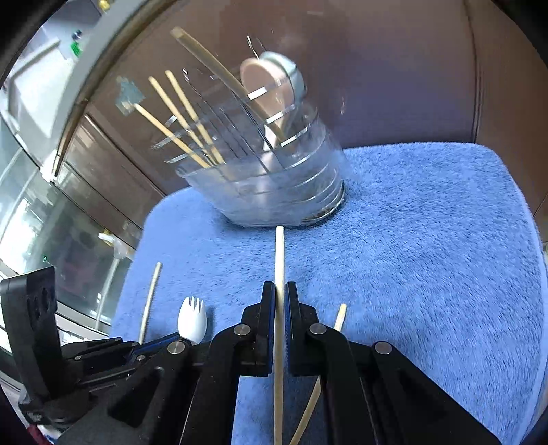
Measured from the camera, the closer of point (338, 302) and point (269, 327) is point (269, 327).
Point (183, 268) appears at a camera distance of 25.0 cm.
The depth of point (238, 91) is 9.2 cm.
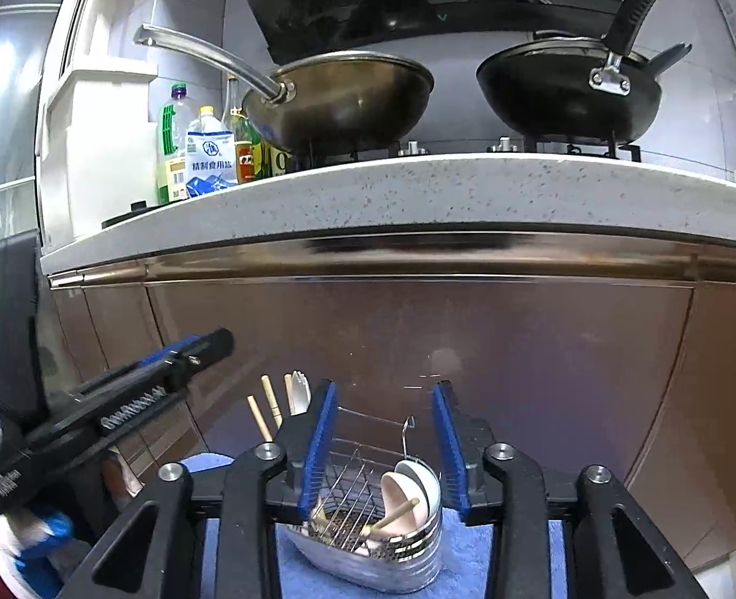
Measured from the camera, the closer of point (446, 131) and point (241, 214) is point (241, 214).
Point (264, 81) appears at a camera distance of 33.7 cm.
The depth of point (411, 122) is 47.0 cm.
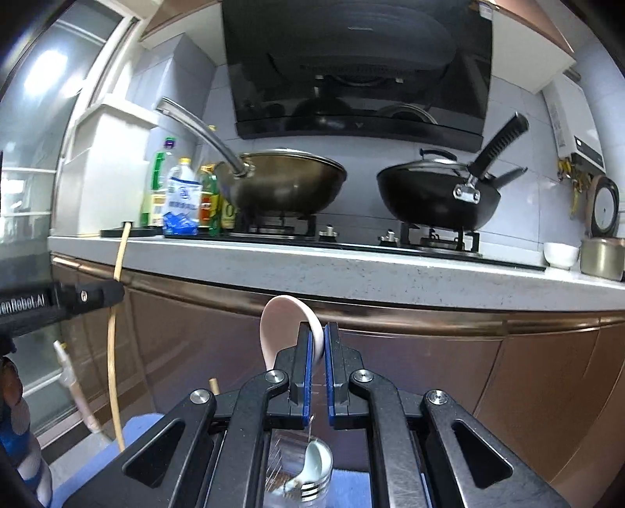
Measured from the camera, the closer of point (274, 102) and point (351, 79) is point (351, 79).
Point (298, 414) appears at a camera distance of 6.4 cm.
The depth of point (461, 119) is 58.5 cm.
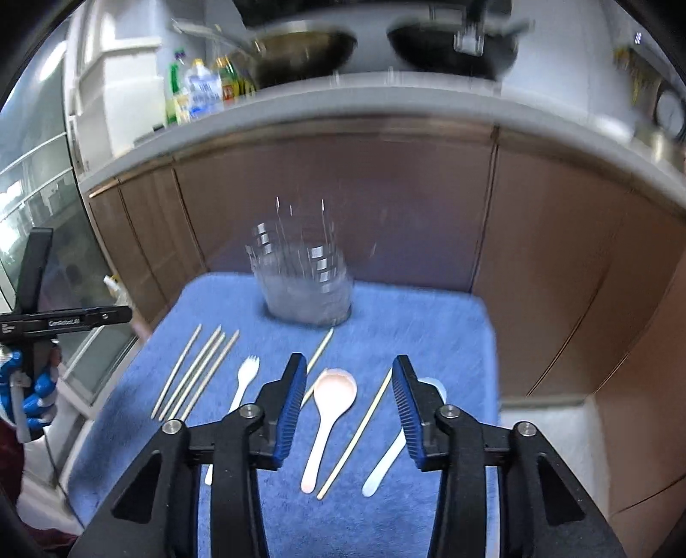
Measured from the camera, the closer of point (242, 253) and point (364, 504) is point (364, 504).
Point (483, 122) appears at a camera distance of 25.9 cm.
The depth of point (310, 73) is 46.3 cm.
